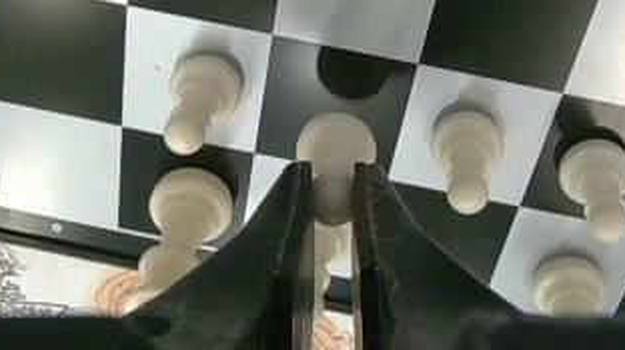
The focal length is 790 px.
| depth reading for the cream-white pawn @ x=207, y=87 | 167 millimeters |
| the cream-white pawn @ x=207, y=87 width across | 14 millimeters |
